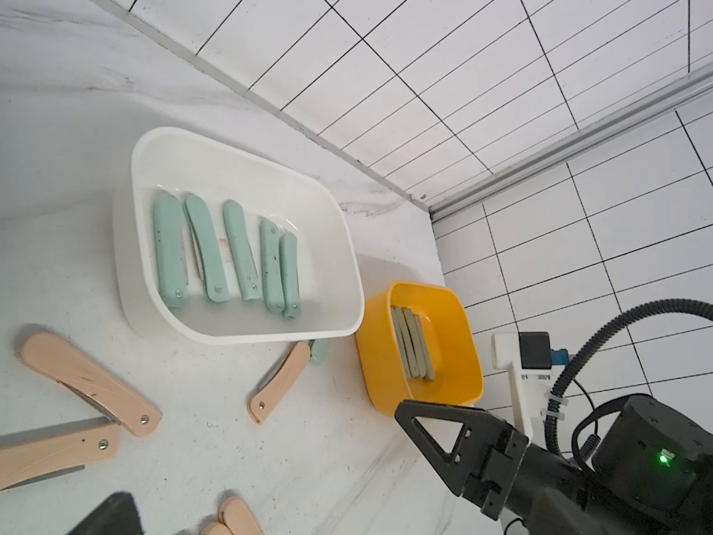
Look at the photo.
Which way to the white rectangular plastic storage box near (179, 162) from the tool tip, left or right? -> Left.
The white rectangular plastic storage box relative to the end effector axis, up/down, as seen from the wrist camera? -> 0.6 inches up.
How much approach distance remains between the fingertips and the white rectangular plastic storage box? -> 11.3 inches.
